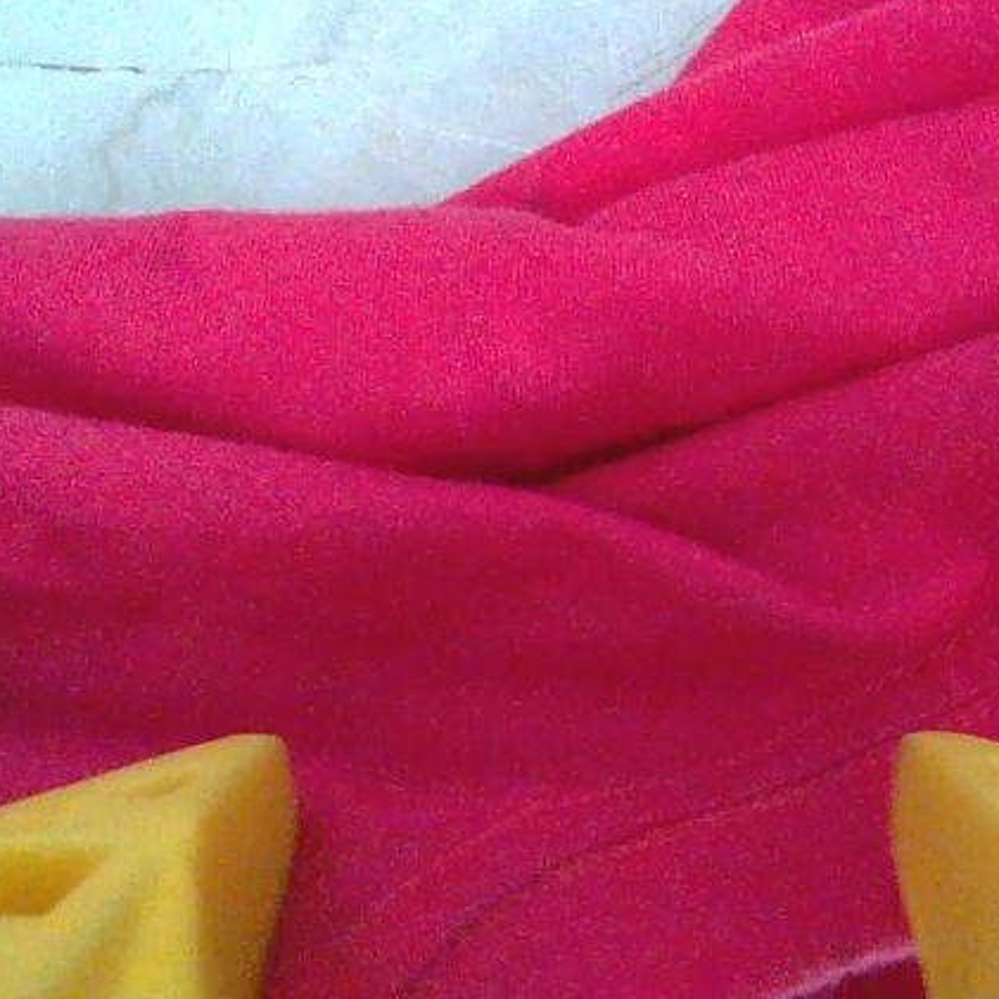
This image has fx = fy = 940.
Which way to the red cloth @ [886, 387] from the tool tip, left or right?
Right for the red cloth.
Looking at the wrist camera feed, what's the up/down separation between the red cloth and the gripper's pointing line, in mm?
That's 30 millimetres up, gripper frame.
